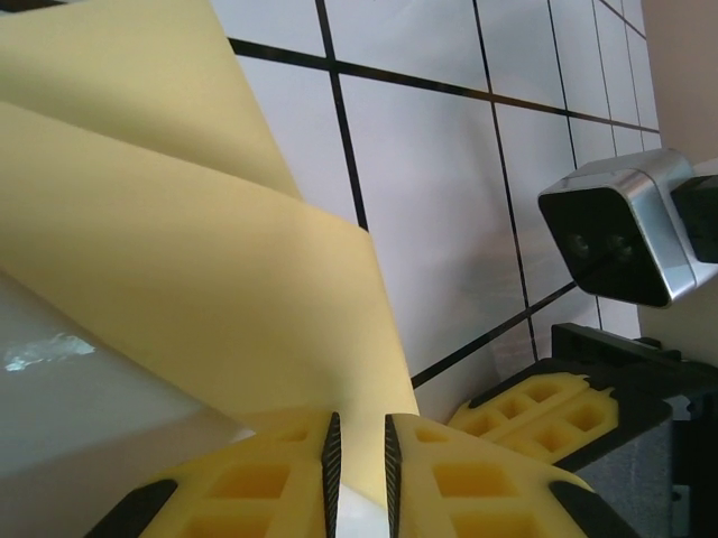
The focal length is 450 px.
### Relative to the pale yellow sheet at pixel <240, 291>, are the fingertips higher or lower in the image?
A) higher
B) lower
B

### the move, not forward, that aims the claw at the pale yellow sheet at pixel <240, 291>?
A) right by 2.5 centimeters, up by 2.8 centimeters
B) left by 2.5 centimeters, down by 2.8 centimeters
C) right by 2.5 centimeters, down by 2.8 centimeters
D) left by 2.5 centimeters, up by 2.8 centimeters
D

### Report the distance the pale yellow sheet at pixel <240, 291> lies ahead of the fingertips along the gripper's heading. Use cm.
1.1 centimeters.

